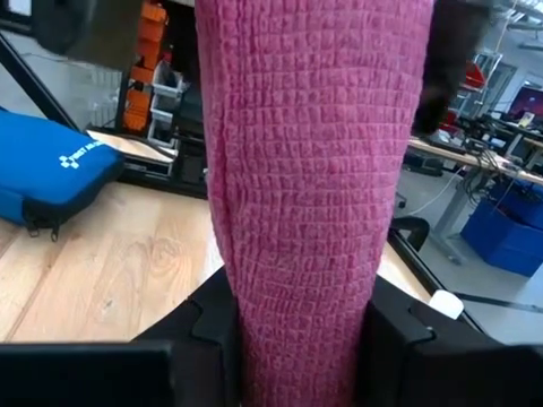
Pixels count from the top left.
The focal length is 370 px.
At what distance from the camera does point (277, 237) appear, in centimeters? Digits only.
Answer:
6.8
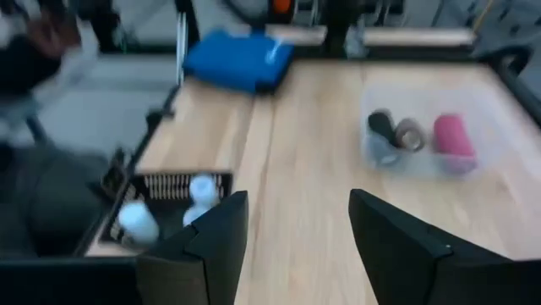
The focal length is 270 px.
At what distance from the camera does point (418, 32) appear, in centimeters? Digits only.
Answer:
74.5
